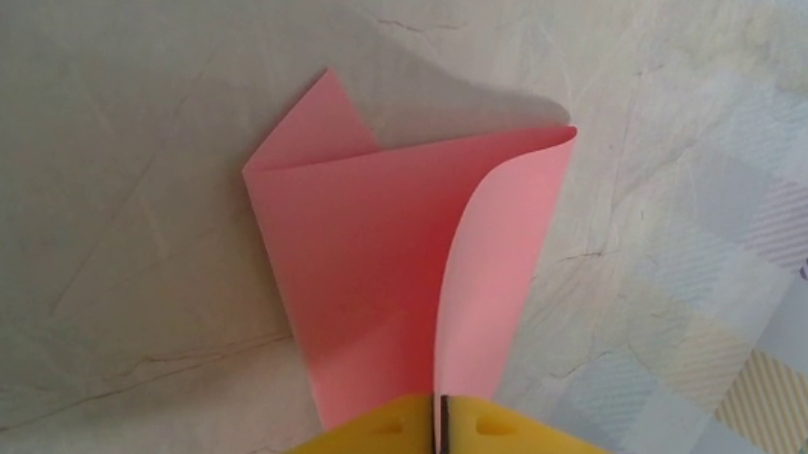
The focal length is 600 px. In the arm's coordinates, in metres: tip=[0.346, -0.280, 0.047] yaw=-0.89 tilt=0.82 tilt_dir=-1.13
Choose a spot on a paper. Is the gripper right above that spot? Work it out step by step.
Paper: pixel (403, 250)
Spot straight below the gripper: (344, 347)
Gap right in the picture ≈ 0.015 m
Gap up in the picture ≈ 0.014 m
Picture right, in the arm's axes = (cos(yaw), sin(yaw)) = (cos(-0.89), sin(-0.89)) = (0.629, -0.777)
Picture up, in the arm's axes = (-sin(yaw), cos(yaw)) = (0.777, 0.629)
Move = gap right × picture right + gap up × picture up = 0.015 × (0.629, -0.777) + 0.014 × (0.777, 0.629) = (0.020, -0.003) m
New position = tip + move = (0.346, -0.280) + (0.020, -0.003) = (0.366, -0.283) m
Distance to move = √(0.020² + (-0.003)²) = 0.02022 m
Lined up (within 0.02 m)? 0.02022 ≥ 0.02, so no
